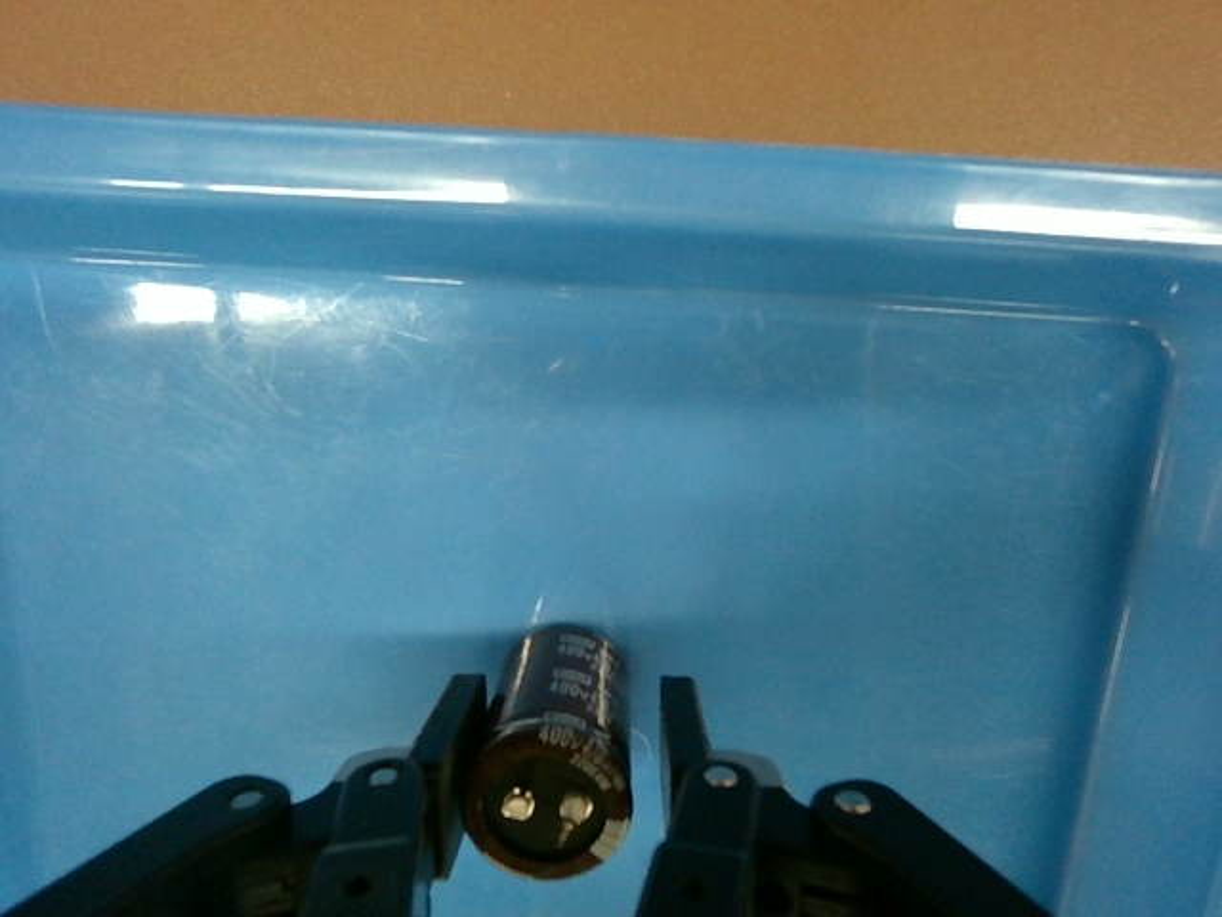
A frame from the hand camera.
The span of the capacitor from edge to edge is 3 cm.
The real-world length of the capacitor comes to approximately 5 cm.
